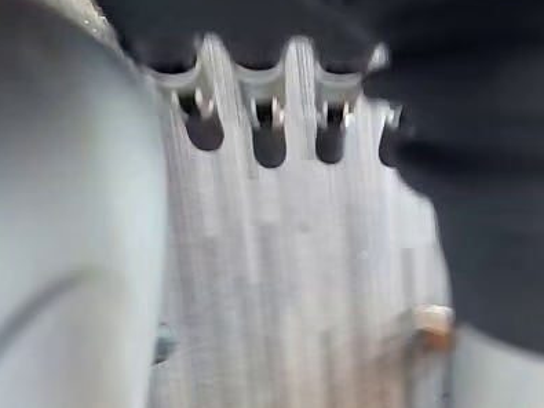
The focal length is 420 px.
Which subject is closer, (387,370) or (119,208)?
(119,208)

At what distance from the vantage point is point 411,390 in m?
0.806

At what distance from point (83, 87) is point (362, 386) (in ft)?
2.425

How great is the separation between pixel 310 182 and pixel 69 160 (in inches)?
21.36

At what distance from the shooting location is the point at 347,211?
2.373 feet

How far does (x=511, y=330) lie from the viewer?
0.062m

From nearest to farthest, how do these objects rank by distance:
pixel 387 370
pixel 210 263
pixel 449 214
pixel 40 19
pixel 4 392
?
pixel 449 214, pixel 4 392, pixel 40 19, pixel 210 263, pixel 387 370

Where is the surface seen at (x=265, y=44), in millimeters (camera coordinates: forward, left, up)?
(102, 1, 38)

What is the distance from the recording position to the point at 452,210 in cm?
6.4

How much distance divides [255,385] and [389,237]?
1.157 feet

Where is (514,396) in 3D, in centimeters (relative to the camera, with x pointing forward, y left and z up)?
(6.6, -4.1, -3.3)

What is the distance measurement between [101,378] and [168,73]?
121 mm

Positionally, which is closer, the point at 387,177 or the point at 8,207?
the point at 8,207

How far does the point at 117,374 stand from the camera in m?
0.179

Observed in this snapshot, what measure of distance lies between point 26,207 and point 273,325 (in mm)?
565

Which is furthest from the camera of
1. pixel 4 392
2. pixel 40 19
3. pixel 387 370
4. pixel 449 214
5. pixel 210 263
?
pixel 387 370

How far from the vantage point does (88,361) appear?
0.162m

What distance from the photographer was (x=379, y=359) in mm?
769

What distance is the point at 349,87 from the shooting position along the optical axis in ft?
0.410

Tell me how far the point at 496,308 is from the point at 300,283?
63.4 cm

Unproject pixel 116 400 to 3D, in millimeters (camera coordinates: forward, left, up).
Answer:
(178, 64, -82)

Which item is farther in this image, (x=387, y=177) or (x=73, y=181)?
(x=387, y=177)

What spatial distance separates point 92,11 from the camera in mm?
524
